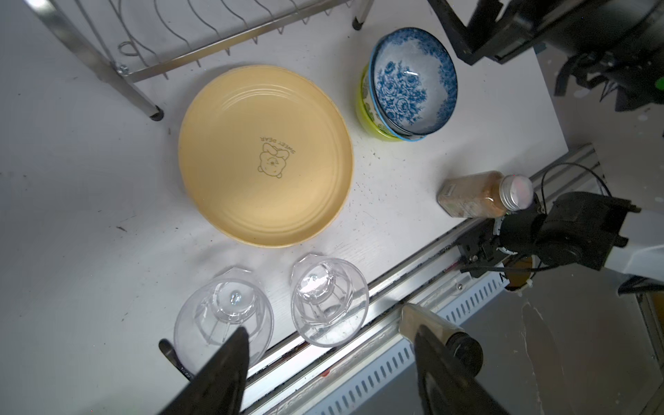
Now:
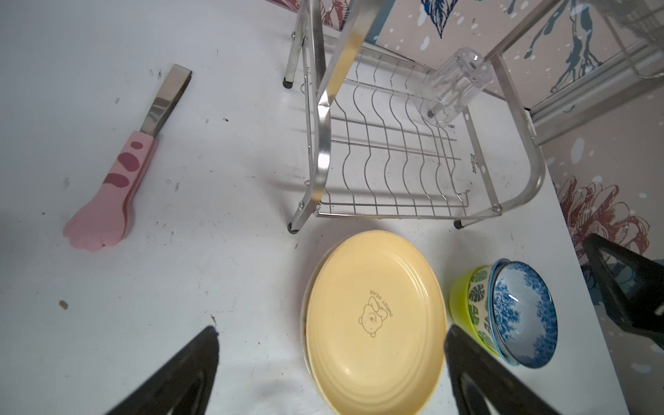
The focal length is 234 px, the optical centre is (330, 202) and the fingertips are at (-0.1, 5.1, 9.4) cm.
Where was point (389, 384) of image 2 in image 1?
[311, 207]
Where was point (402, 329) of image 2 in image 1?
[310, 159]
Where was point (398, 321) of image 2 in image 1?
[302, 153]
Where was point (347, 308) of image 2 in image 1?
[241, 163]
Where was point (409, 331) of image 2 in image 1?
[317, 157]
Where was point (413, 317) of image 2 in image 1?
[319, 142]
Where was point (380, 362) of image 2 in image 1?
[296, 194]
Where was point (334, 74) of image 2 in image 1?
out of view
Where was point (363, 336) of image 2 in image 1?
[270, 180]
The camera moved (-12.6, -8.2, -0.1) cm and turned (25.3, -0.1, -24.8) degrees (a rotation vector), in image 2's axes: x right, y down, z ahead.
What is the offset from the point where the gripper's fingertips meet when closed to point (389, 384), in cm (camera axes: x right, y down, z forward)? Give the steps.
Same point in image 1: (311, 207)
Lens distortion: small
With the camera's turn undone = (311, 207) rotated by (-25.3, 0.1, 24.8) degrees = (285, 305)
Disparity in x = 285 - 389 = -104 px
Pixels from centre = 285 - 330 = -45 px
Depth = (focal length * move right - pixels from centre * move ahead) / disparity = (234 * (-12.6) - (-45) * (-0.1)) / (-104) = (-2948.4 - 4.5) / (-104) = -2952.9 / (-104) = 28.4 cm
Right of the camera ~ 7.2 cm
Down from the camera ~ 20.8 cm
Offset = (right, down, depth) - fingertips = (7.2, 20.8, 28.4) - (-0.1, 5.1, 9.4) = (7.3, 15.7, 19.0) cm
Between the fingers? no
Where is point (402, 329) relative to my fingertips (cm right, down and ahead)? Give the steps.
Same point in image 1: (310, 159)
Lens distortion: small
With the camera's turn undone = (310, 159) rotated by (-25.3, 0.1, 24.8) degrees = (308, 256)
Disparity in x = 308 - 402 = -94 px
Pixels from centre = 308 - 330 = -22 px
Depth = (focal length * move right - pixels from centre * move ahead) / disparity = (234 * (-12.6) - (-22) * (-0.1)) / (-94) = (-2948.4 - 2.2) / (-94) = -2950.6 / (-94) = 31.4 cm
Right of the camera ~ 9.6 cm
Down from the camera ~ 16.0 cm
Offset = (right, down, depth) - fingertips = (9.6, 16.0, 31.4) - (-0.1, 5.1, 9.4) = (9.7, 10.9, 22.0) cm
Between the fingers? no
